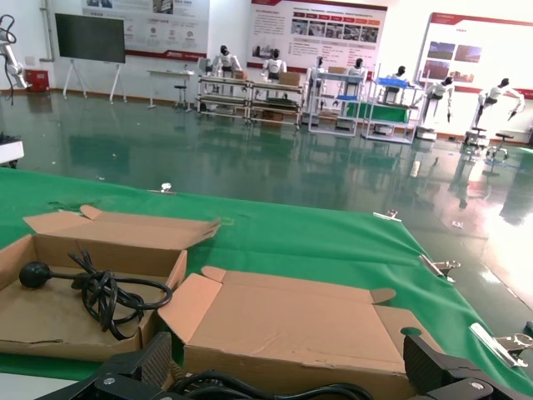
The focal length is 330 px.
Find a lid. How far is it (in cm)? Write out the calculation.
Position in the image: (130, 229)
Edges: (31, 216), (211, 237)
Apparent size = √((211 − 31)² + (237 − 216)²) = 181 px
Real size ≈ 31.3 cm
Distance = focal length × real size ÷ apparent size = 330 × 31.3 ÷ 181 = 57.1 cm
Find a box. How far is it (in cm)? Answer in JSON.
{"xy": [45, 321], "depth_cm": 40.2}
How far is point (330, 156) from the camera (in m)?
5.075
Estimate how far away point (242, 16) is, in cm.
637.9
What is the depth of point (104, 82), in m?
6.536
